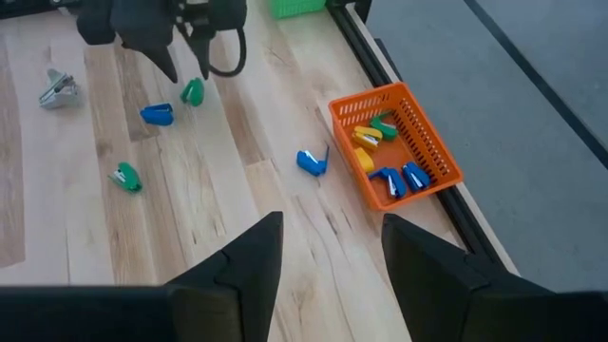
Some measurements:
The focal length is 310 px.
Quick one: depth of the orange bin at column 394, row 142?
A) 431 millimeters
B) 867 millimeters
A)
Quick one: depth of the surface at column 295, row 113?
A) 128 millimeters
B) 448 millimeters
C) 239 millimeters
B)
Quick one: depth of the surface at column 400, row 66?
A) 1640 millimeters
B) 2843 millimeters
A)
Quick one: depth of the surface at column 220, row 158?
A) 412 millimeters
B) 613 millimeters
A)
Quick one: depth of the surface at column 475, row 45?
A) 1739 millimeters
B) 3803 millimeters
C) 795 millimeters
A)
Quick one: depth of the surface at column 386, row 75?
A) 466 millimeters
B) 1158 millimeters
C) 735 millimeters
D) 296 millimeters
A)
